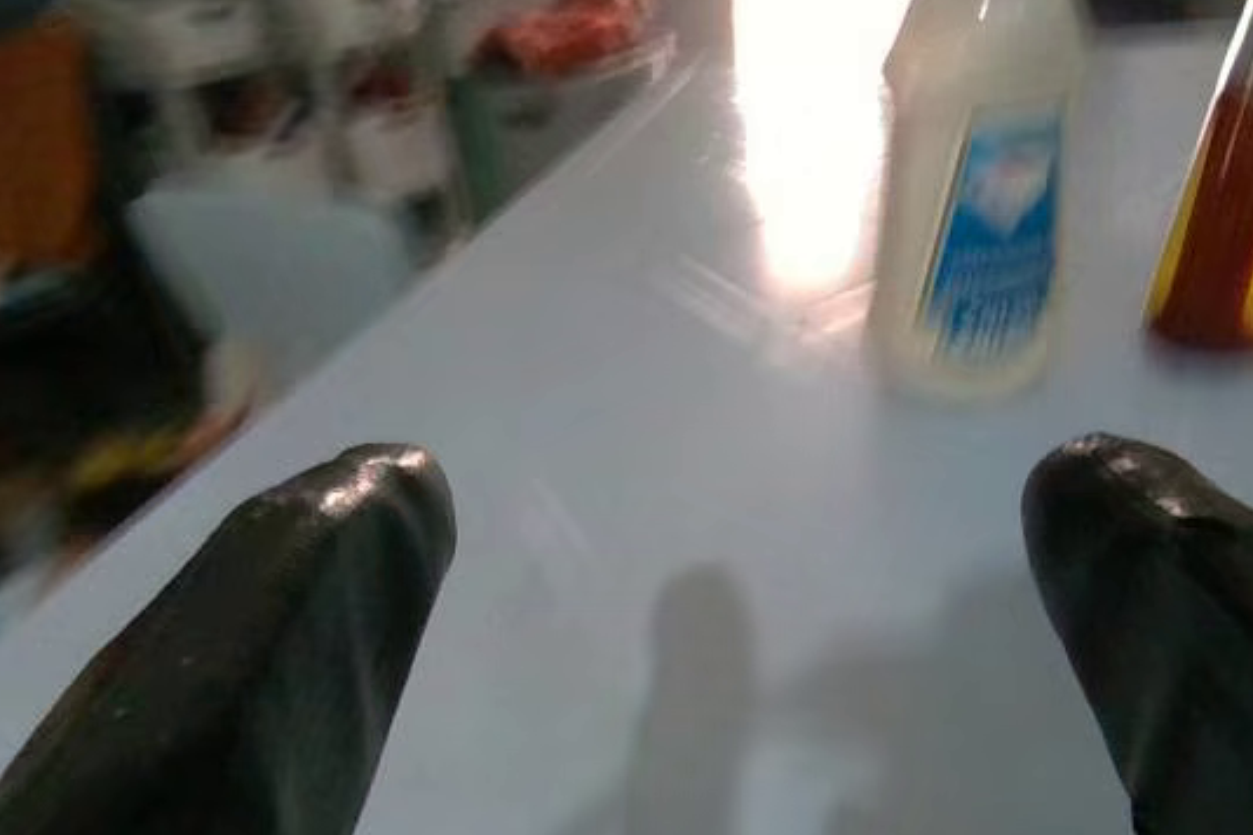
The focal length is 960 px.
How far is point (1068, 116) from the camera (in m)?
0.238
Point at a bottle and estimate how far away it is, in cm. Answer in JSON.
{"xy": [986, 59], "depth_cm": 22.8}
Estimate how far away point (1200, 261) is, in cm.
27.9
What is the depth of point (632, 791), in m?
0.189
